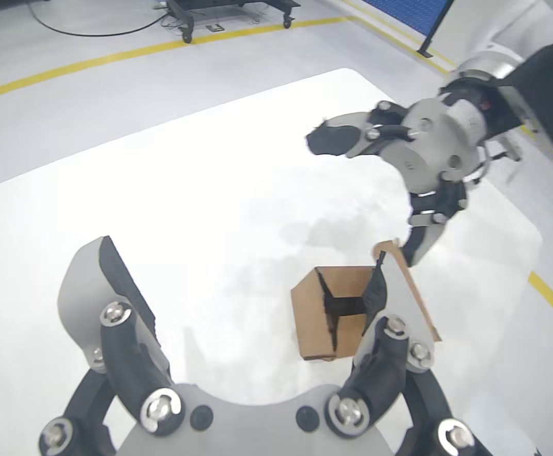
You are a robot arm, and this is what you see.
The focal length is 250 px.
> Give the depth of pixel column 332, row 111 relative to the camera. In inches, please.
Estimated at 20.8 inches.
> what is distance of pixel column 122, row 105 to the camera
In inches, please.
Looks like 51.2 inches.
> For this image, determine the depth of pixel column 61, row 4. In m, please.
Roughly 1.816 meters.
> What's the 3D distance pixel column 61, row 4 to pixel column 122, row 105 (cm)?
Approximately 159.3 centimeters.
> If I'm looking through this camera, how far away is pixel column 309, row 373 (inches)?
It's roughly 10.5 inches from the lens.
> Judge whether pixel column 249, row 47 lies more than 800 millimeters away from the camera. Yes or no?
yes
